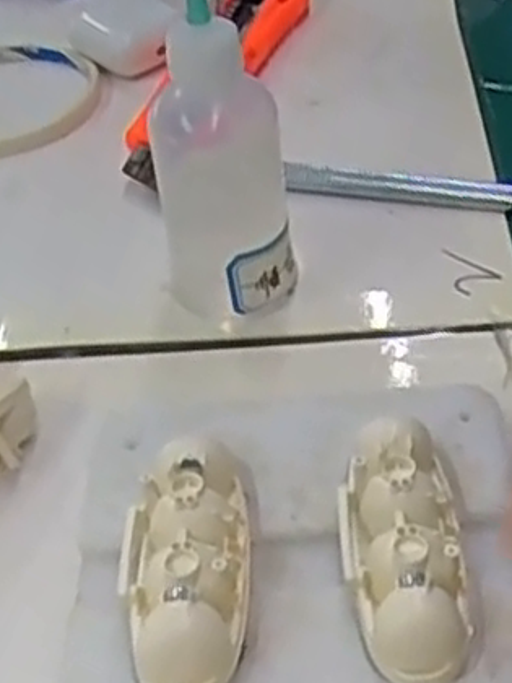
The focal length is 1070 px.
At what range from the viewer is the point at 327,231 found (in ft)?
1.160

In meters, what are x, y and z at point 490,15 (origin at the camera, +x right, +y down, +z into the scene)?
(0.102, -0.142, 0.456)

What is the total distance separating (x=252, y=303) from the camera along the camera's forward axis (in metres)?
0.325

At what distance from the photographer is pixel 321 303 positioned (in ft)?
1.078

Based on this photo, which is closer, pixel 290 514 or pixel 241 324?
pixel 290 514

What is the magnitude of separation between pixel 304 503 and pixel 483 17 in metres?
0.288

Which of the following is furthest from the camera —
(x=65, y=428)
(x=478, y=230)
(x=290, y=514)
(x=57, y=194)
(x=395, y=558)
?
(x=57, y=194)

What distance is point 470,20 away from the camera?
0.457m

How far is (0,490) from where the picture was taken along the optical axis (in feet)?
0.950

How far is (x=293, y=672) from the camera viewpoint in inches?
8.56

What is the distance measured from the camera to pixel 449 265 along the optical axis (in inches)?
13.27

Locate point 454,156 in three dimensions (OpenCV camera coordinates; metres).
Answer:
(0.074, -0.069, 0.394)

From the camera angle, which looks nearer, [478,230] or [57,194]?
[478,230]

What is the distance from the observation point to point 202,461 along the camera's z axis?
9.66 inches

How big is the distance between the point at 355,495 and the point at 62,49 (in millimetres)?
287

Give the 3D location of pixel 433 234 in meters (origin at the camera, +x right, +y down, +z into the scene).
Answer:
(0.058, -0.035, 0.350)

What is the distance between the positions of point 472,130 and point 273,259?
122 millimetres

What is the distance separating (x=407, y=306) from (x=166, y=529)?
0.122m

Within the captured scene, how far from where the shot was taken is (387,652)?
8.34 inches

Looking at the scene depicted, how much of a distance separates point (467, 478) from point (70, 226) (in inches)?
8.61

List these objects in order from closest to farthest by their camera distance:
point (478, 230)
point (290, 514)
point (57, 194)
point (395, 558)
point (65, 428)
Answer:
point (395, 558), point (290, 514), point (65, 428), point (478, 230), point (57, 194)

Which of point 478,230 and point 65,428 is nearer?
point 65,428

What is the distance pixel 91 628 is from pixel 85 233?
0.688ft
